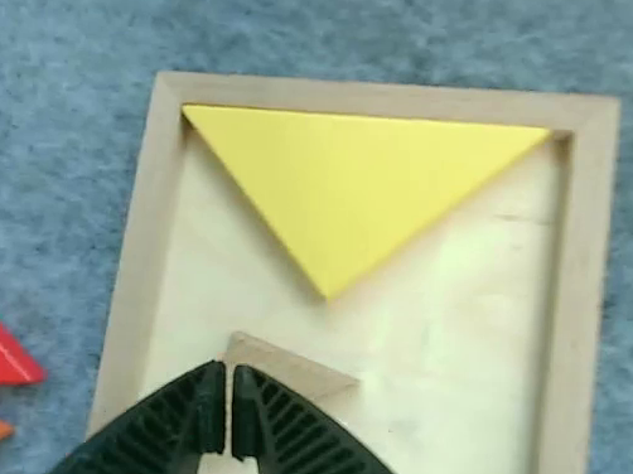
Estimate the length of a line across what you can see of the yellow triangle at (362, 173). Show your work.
Actual span ≈ 4.3 cm
Opposite edges: (356, 278), (366, 116)
Span in the image = √((366 − 356)² + (278 − 116)²) = 162 px
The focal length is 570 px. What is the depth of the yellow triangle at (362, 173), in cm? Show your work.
Distance = focal length × actual span / span in the image = 570 × 4.3 / 162 = 15.1 cm
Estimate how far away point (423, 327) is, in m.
0.143
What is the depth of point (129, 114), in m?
0.174
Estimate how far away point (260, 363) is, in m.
0.151
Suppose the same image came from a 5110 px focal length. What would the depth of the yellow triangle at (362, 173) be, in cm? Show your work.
Distance = focal length × actual span / span in the image = 5110 × 4.3 / 162 = 135.6 cm
